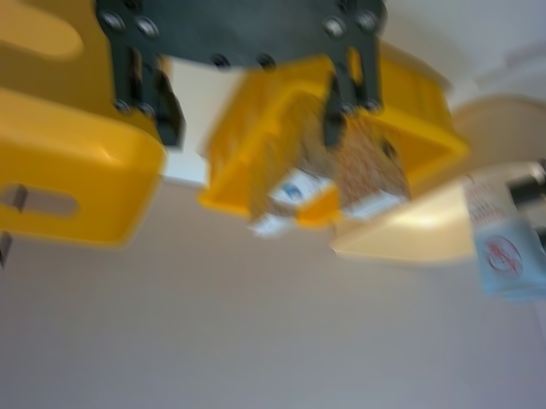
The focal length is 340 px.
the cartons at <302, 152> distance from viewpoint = 0.268 m
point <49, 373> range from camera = 0.376 m
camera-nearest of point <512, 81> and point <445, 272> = Point <512, 81>
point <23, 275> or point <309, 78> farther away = Point <23, 275>
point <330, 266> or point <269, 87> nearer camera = Point <269, 87>
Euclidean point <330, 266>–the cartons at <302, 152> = 0.340 m
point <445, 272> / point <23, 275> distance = 0.703 m
